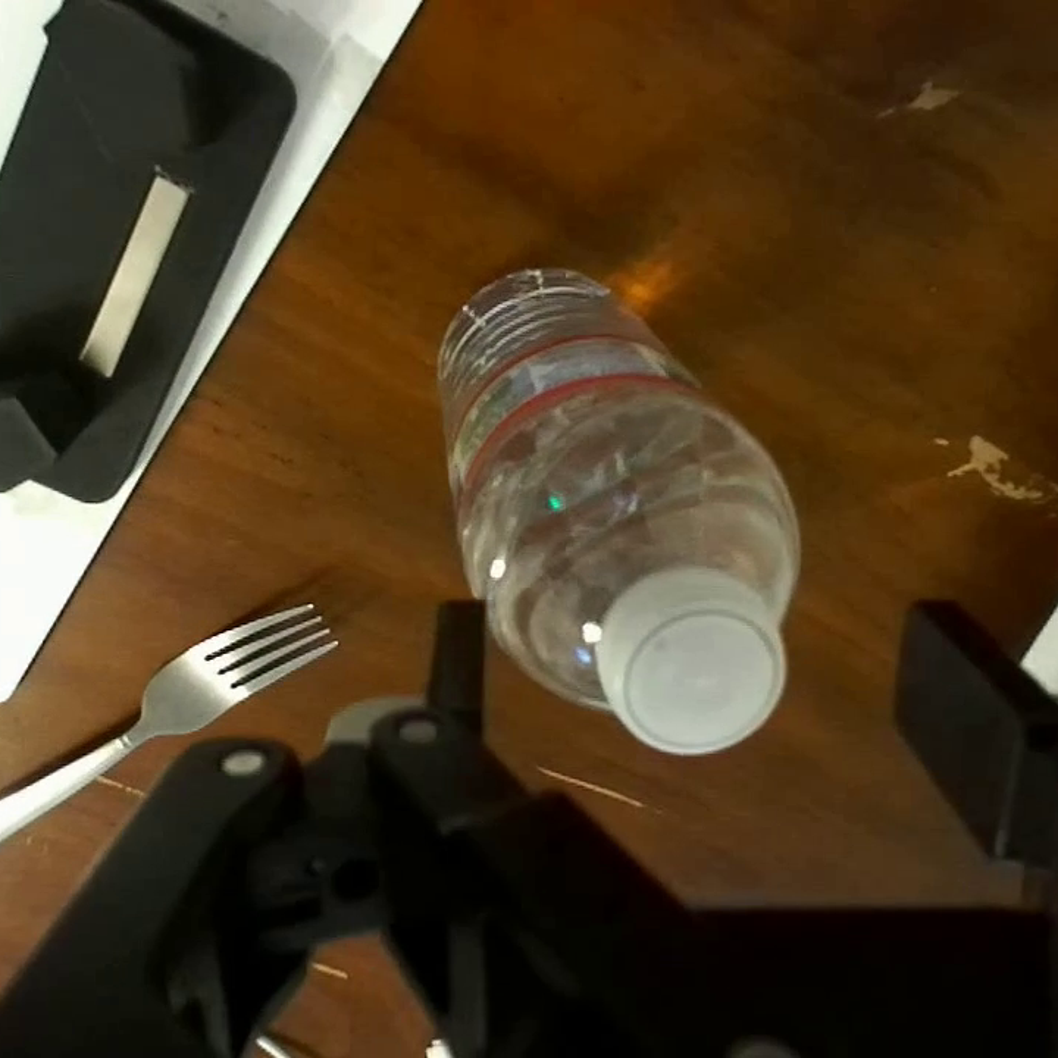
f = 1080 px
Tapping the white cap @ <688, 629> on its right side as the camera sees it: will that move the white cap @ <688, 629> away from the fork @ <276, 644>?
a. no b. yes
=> a
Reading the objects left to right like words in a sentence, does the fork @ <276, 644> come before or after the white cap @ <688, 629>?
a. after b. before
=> b
